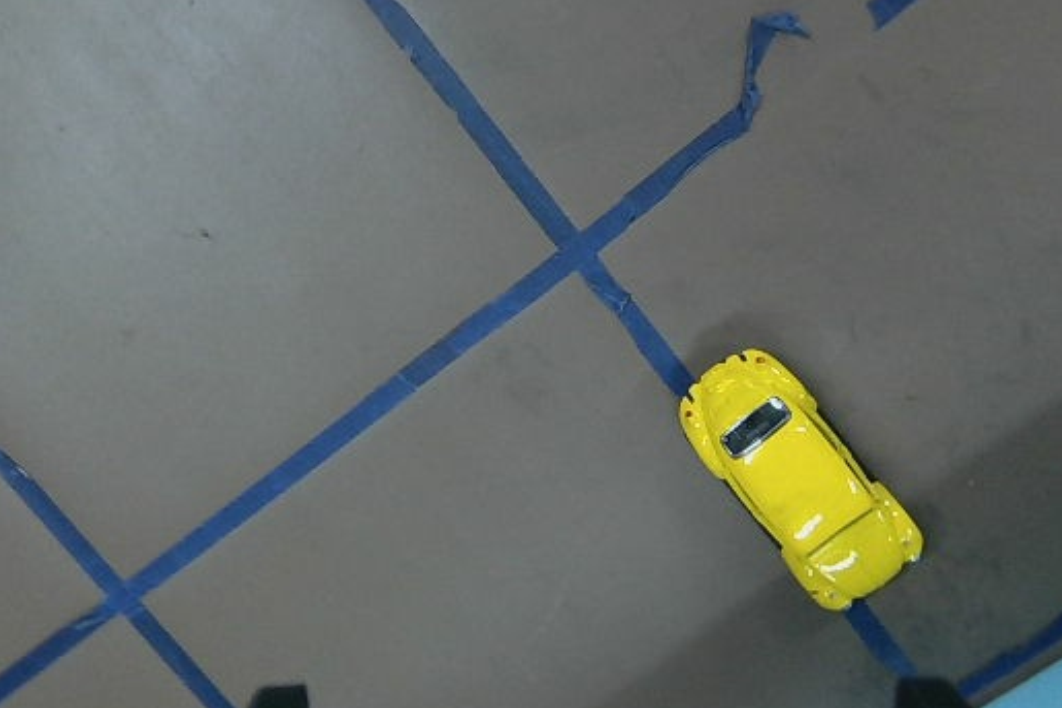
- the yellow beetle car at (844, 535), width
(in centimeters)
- Roughly 3.9 cm.
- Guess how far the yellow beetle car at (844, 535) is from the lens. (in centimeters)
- I'd say 32.7 cm.
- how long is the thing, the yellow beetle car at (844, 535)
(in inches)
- Maybe 3.8 in.
